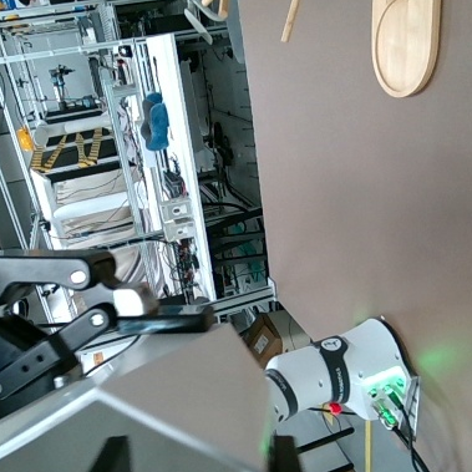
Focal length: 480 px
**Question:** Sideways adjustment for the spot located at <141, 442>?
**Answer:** Probably 1.9 cm to the left.

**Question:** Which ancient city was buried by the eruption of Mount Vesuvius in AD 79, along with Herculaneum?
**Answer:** Pompeii was buried by the eruption along with Herculaneum.

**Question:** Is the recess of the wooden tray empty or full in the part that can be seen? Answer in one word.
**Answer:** Empty

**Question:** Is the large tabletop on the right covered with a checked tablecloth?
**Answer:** No, it's plain brown.

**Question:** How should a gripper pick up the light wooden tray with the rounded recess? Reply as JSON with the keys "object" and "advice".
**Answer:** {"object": "wooden tray", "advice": "Grip it firmly by its outer edge and keep it level while lifting."}

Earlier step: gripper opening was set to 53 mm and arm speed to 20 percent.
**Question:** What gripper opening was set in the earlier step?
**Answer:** 53 mm

